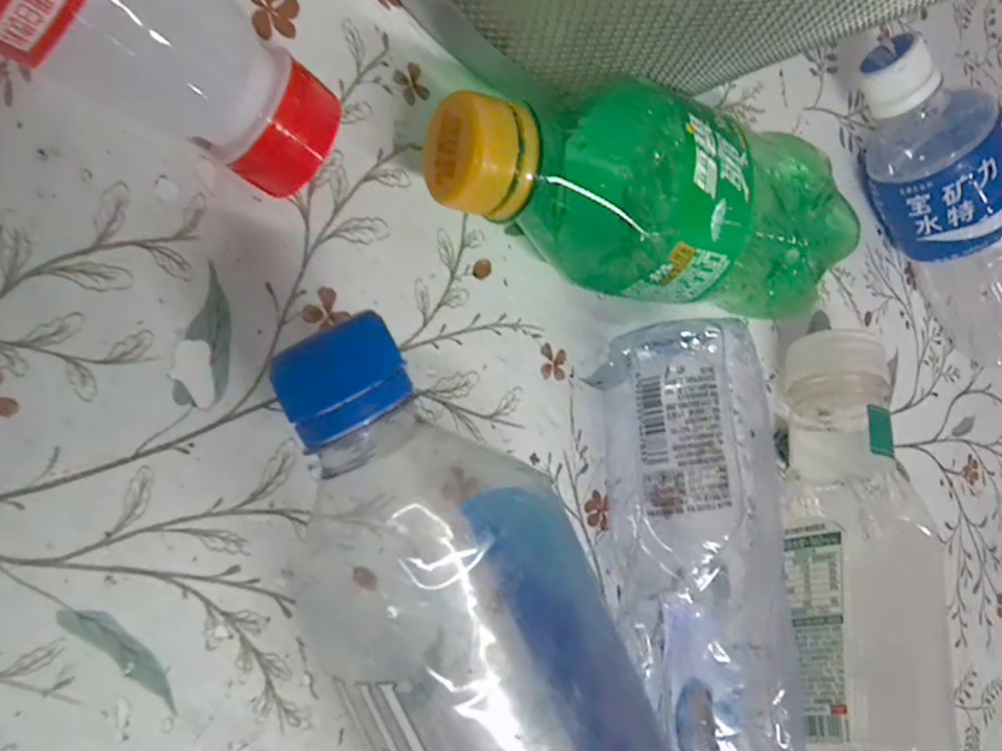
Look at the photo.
Query: Hey, how wide's the yellow cap at (486,129)?
Result: approximately 3.1 cm
Query: How wide should I open the fingers to get around the blue cap at (345,370)?
Result: approximately 2.9 cm
Query: the depth at the red cap at (280,164)?
Result: approximately 23.0 cm
Query: The blue label at (947,212) vs the green bottle, which is nearer the lens?
Result: the green bottle
Query: What is the Euclidean distance between the green bottle at (675,206) and the red cap at (280,164)?
Result: approximately 11.1 cm
